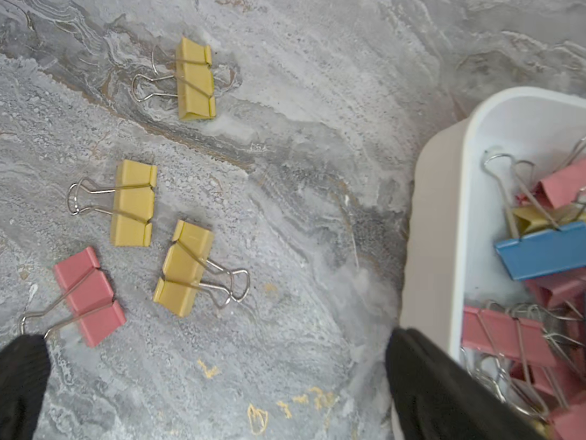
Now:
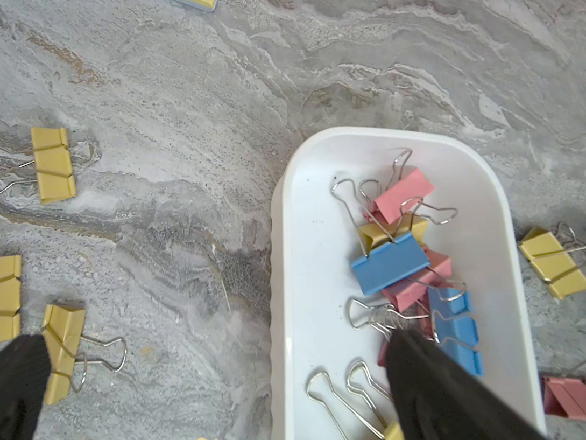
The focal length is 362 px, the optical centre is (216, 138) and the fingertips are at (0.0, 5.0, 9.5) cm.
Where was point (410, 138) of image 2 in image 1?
out of view
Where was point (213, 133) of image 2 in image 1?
[358, 80]
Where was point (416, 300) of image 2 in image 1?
[566, 300]
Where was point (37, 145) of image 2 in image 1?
[187, 58]
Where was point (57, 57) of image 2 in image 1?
out of view
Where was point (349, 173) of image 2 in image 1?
[506, 148]
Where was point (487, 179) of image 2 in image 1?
out of view
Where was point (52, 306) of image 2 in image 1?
[183, 222]
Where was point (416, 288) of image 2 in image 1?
[577, 287]
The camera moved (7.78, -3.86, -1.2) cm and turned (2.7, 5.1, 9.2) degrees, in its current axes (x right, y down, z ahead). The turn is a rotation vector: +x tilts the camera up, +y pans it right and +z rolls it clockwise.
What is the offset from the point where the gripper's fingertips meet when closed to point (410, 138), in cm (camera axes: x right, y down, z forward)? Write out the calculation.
Match in image 1: out of view, so can't triangulate
Estimated depth: about 24.7 cm
Right of the camera = (x - centre x) * depth / focal length = (410 - 216) * 24.7 / 362 = 13.2 cm
Down from the camera = (y - centre y) * depth / focal length = (138 - 138) * 24.7 / 362 = 0.0 cm
From the fingertips = (right, down, depth) - fingertips = (13.2, 0.0, 24.7) - (0.0, 5.0, 9.5) = (13.2, -5.0, 15.2) cm
Between the fingers? no
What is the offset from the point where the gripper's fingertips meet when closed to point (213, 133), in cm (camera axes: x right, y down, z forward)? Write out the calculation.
Match in image 1: (358, 80)
Lens distortion: small
With the camera's turn undone = (358, 80) rotated by (-2.7, -5.1, -9.2) degrees = (312, 80)
Disparity in x = 312 - 213 = 99 px
Pixels from centre = 312 - 216 = 96 px
Depth = (focal length * move right - pixels from centre * move ahead) / disparity = (362 * 7.78 - 96 * (-1.2)) / 99 = (2816.36 - (-115.2)) / 99 = 2931.56 / 99 = 29.6 cm
Right of the camera = (x - centre x) * depth / focal length = (213 - 216) * 29.6 / 362 = -0.2 cm
Down from the camera = (y - centre y) * depth / focal length = (133 - 138) * 29.6 / 362 = -0.4 cm
From the fingertips = (right, down, depth) - fingertips = (-0.2, -0.4, 29.6) - (0.0, 5.0, 9.5) = (-0.2, -5.4, 20.1) cm
Between the fingers? no
